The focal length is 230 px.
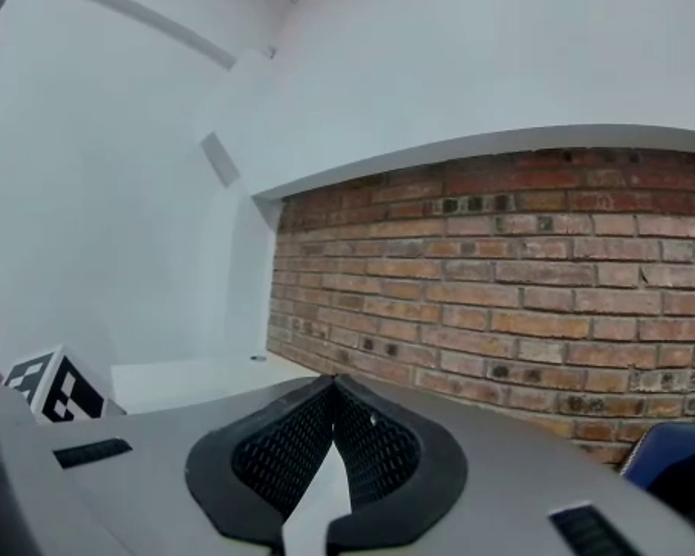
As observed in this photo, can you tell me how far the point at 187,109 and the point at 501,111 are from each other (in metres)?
1.184

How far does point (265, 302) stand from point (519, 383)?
3.128 feet

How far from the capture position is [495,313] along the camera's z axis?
51.4 centimetres

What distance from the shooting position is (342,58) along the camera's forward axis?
2.199 ft

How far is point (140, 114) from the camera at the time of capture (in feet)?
1.959

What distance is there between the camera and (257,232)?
0.955 meters

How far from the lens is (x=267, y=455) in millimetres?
68

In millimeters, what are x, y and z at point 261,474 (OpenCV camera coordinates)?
(-28, 68, 64)

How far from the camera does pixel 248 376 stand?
2.286ft

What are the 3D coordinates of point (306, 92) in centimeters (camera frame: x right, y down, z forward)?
(-15.3, -74.2, 76.0)

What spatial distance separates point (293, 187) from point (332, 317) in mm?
499

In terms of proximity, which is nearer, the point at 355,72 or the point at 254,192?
the point at 355,72

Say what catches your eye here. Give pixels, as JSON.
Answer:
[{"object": "brick wall", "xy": [570, 287]}]

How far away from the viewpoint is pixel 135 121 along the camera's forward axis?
0.592m

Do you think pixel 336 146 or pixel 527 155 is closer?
pixel 527 155

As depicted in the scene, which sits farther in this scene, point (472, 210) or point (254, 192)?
point (254, 192)

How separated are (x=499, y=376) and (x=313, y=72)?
1231 mm

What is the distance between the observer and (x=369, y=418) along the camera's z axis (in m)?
0.085
